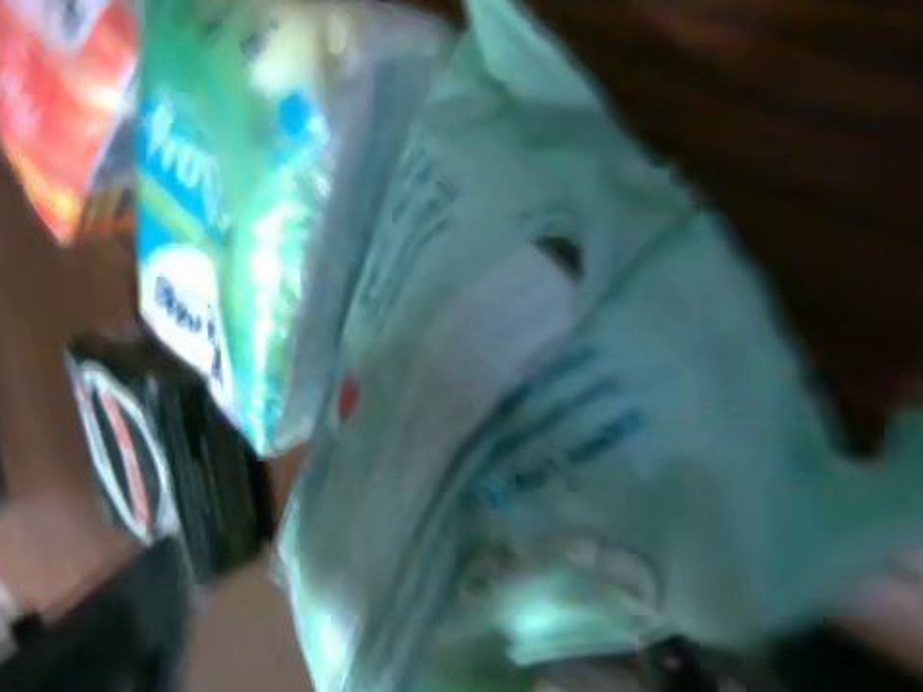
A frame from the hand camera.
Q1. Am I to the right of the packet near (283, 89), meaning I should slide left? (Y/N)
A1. Y

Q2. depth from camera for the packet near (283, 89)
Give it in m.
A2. About 0.080 m

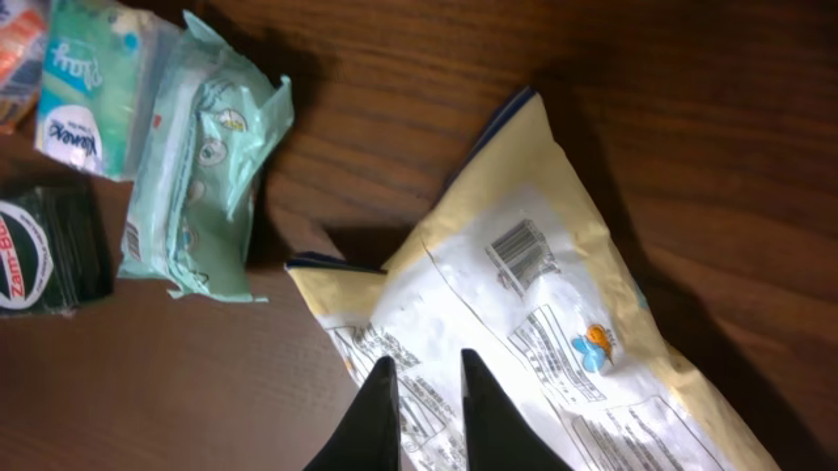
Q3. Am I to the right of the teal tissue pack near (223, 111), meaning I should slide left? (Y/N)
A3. Y

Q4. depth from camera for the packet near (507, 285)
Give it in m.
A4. About 0.155 m

